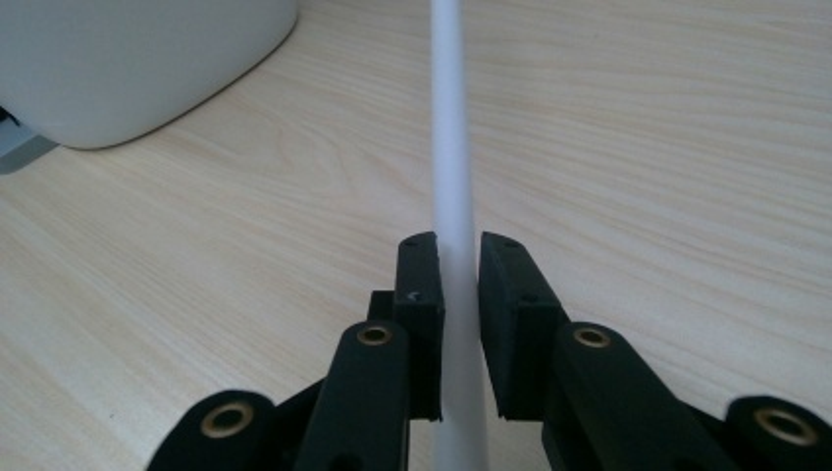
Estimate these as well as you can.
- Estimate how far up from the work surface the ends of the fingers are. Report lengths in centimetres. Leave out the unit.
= 5.4
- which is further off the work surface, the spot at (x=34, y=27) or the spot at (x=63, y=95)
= spot at (x=34, y=27)
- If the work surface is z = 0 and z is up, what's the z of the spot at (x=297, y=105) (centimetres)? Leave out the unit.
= 0.0
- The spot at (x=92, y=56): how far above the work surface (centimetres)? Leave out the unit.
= 5.0
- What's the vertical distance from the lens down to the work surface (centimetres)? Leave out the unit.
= 15.3
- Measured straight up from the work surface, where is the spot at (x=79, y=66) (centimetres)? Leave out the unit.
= 4.8
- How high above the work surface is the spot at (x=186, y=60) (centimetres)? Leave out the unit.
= 2.8
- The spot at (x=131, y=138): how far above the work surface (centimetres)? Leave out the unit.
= 0.0
